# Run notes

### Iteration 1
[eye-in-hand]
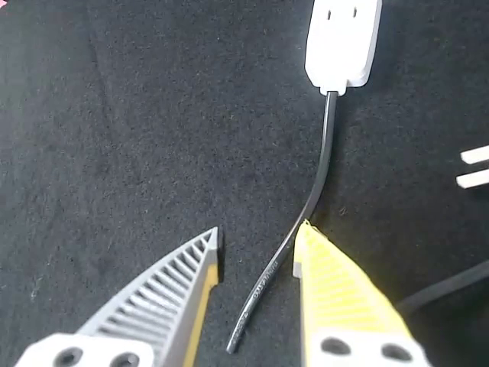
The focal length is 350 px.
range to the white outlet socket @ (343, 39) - 6.5 in.
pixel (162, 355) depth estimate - 3.0 in.
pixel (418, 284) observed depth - 5.6 in.

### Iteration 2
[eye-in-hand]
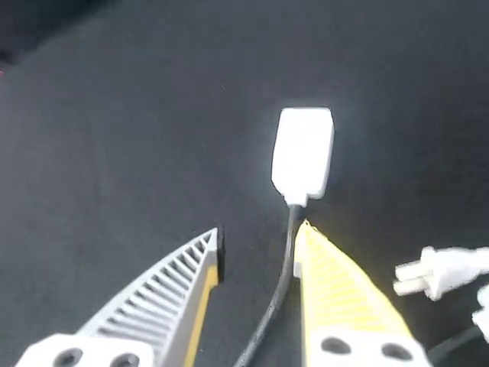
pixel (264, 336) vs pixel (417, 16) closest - Pixel (264, 336).

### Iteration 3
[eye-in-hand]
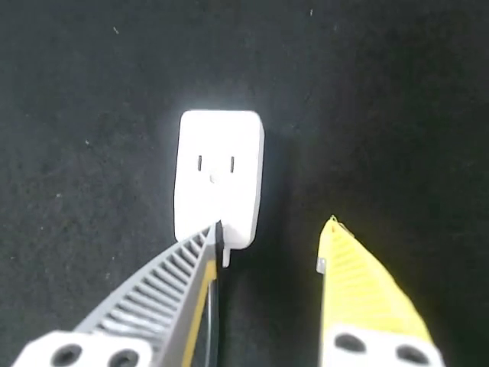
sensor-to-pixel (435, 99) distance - 5.7 in.

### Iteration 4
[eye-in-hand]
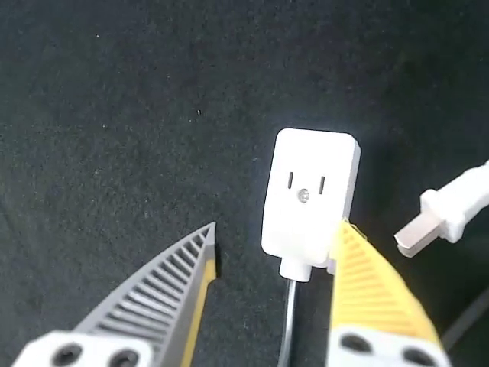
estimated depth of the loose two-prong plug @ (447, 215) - 4.7 in.

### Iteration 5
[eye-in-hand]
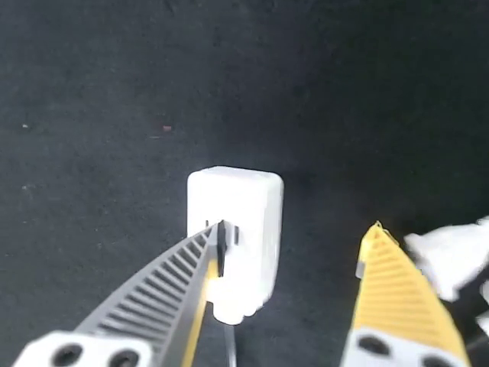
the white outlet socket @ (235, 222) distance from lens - 4.7 in.
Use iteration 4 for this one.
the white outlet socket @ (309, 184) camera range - 5.3 in.
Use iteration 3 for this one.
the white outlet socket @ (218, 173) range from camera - 5.3 in.

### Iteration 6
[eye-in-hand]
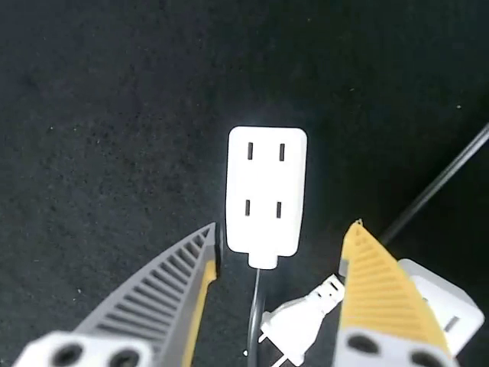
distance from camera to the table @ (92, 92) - 6.8 in.
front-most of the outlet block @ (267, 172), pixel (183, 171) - The outlet block @ (267, 172).
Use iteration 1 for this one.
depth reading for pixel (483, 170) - 5.7 in.
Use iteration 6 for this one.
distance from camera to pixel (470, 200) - 5.6 in.
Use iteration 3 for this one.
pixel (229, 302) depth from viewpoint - 5.6 in.
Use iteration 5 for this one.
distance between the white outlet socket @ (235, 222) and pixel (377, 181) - 2.2 in.
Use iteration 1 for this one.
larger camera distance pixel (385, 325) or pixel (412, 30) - Pixel (412, 30).
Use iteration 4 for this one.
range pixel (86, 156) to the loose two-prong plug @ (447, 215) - 7.5 in.
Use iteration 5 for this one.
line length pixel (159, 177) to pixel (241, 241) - 1.8 in.
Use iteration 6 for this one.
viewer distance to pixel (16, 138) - 7.3 in.
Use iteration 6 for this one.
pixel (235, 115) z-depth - 6.3 in.
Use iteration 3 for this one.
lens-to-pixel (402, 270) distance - 5.3 in.
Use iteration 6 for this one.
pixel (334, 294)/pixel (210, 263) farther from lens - Pixel (334, 294).
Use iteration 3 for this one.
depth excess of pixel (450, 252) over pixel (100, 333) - 2.1 in.
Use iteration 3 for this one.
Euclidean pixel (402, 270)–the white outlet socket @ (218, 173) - 3.2 in.
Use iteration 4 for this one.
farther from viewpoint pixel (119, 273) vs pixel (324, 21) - Pixel (119, 273).
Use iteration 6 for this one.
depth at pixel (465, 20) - 5.4 in.
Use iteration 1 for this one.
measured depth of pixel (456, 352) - 5.1 in.
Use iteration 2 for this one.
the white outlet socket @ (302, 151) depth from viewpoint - 8.1 in.
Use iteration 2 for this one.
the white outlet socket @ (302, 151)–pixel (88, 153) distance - 7.2 in.
